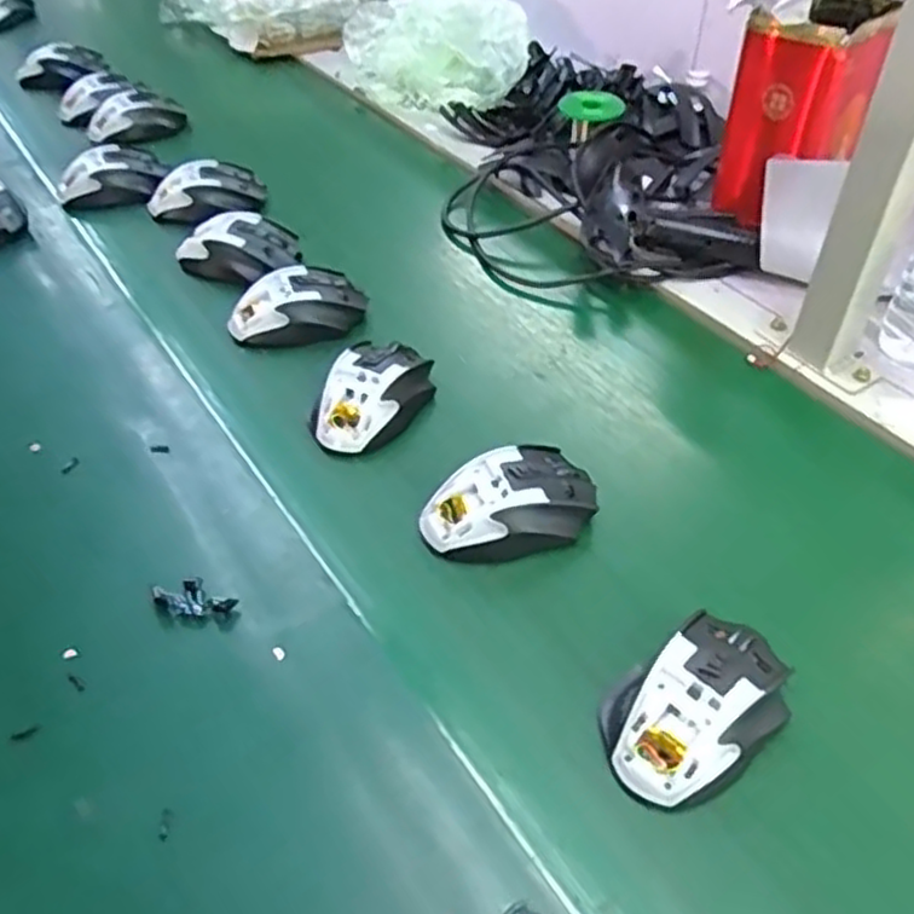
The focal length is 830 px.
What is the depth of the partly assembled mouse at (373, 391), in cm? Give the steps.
Edge pixels: (319, 398), (432, 398)
Real size ≈ 8.6 cm
Apparent size = 432 − 319 = 113 px
Distance = focal length × real size / apparent size = 830 × 8.6 / 113 = 63.2 cm
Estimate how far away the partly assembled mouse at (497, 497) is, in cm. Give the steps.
Edge pixels: (418, 530), (595, 485)
Real size ≈ 12.0 cm
Apparent size = √((595 − 418)² + (530 − 485)²) = 183 px
Distance = focal length × real size / apparent size = 830 × 12.0 / 183 = 54.4 cm
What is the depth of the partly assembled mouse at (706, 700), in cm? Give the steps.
Edge pixels: (620, 786), (769, 644)
Real size ≈ 10.9 cm
Apparent size = √((769 − 620)² + (786 − 644)²) = 206 px
Distance = focal length × real size / apparent size = 830 × 10.9 / 206 = 43.9 cm
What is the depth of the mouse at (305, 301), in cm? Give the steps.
Edge pixels: (229, 317), (367, 302)
Real size ≈ 12.0 cm
Apparent size = √((367 − 229)² + (317 − 302)²) = 139 px
Distance = focal length × real size / apparent size = 830 × 12.0 / 139 = 71.7 cm
